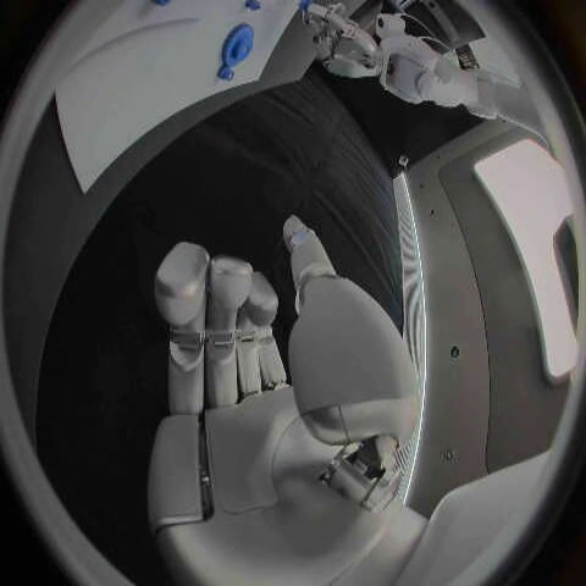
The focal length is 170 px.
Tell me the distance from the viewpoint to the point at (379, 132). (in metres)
Looks like 2.032 m.
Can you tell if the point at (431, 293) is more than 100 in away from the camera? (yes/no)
no
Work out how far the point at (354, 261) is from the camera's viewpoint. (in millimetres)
Roughly 1112 mm from the viewpoint.
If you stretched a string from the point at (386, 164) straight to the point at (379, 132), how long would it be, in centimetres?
approx 58.0 cm
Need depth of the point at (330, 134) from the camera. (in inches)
50.6 in.
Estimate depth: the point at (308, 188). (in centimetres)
The point at (308, 188) sits about 94.3 cm away.
